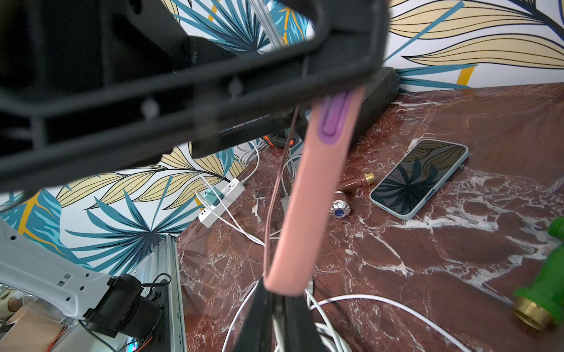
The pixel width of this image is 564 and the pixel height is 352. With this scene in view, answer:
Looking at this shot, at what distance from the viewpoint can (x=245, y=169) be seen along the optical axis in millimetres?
713

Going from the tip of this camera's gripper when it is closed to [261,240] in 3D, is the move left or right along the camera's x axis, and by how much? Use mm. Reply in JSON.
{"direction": "left", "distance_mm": 35}

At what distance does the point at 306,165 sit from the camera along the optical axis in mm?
50

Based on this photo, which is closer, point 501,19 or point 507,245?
point 507,245

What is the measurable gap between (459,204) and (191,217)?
747 mm

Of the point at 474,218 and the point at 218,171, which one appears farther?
the point at 218,171

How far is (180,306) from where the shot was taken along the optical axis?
0.439m

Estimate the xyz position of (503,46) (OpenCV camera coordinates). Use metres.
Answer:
(0.388, -0.201, 0.338)

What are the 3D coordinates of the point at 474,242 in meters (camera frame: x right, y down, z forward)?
(0.235, 0.077, 0.236)

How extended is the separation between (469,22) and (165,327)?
2.607 feet

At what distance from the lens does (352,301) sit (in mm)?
266

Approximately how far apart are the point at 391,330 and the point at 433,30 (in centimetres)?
49.7

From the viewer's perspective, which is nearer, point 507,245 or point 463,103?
point 507,245

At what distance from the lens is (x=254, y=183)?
0.616 metres

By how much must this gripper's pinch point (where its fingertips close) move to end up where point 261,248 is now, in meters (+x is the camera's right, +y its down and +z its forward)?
(-0.034, 0.098, 0.327)

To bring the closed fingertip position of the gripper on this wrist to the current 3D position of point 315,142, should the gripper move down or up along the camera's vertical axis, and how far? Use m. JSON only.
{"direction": "up", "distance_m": 0.058}

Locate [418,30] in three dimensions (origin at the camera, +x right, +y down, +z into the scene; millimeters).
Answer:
(293, -277, 409)

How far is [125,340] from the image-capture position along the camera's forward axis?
450mm

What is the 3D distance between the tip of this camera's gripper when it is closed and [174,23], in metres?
0.130

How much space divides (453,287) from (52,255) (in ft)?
1.781

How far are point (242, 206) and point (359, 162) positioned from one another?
0.329m

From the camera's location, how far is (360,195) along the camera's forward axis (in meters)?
0.370

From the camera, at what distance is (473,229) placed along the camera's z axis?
24.4cm

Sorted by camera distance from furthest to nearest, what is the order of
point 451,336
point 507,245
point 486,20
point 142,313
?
point 142,313, point 486,20, point 507,245, point 451,336

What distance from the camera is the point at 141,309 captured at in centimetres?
40.1

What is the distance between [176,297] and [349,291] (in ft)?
1.330

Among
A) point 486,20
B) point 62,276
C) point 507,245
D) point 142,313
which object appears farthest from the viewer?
point 142,313
